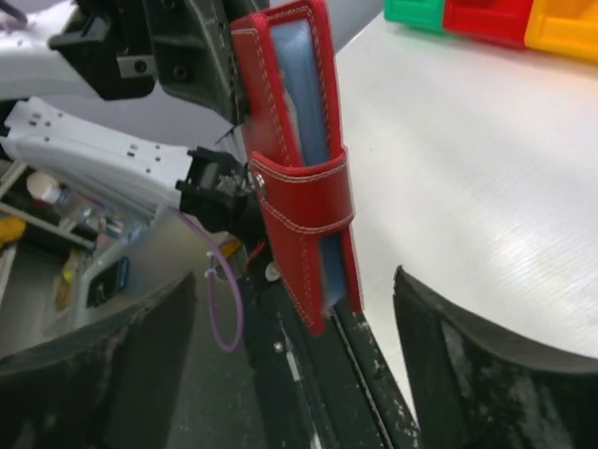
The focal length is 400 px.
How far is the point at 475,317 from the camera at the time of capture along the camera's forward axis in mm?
97

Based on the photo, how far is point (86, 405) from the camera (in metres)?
0.076

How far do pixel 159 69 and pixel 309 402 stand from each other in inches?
13.76

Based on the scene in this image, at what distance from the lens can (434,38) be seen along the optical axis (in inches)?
21.21

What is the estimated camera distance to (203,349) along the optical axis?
54.9cm

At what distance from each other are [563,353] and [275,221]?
0.313 feet

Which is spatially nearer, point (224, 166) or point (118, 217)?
point (224, 166)

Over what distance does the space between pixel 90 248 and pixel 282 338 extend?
8.191ft

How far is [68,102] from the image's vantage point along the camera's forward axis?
0.666m

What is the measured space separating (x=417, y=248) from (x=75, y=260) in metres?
2.679

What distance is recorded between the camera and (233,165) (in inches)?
19.63

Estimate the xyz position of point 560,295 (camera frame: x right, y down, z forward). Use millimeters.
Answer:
(211, 57, 309)

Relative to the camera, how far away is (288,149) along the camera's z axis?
11.1cm

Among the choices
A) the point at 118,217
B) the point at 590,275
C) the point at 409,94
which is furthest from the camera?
the point at 118,217

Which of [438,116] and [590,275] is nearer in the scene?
[590,275]

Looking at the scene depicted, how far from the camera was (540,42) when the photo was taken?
39.2 cm

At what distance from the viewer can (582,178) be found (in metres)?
0.337

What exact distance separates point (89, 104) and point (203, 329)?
0.432 metres

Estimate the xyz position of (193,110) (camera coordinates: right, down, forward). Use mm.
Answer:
(-197, -213, 743)

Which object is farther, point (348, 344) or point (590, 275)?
point (348, 344)

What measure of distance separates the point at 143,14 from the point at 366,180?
1.142 ft

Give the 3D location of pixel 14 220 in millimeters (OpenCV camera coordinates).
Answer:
(-1632, -20, 2286)

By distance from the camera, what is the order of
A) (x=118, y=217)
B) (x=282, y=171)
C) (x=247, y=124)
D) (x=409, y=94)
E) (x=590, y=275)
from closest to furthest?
(x=282, y=171) < (x=247, y=124) < (x=590, y=275) < (x=409, y=94) < (x=118, y=217)
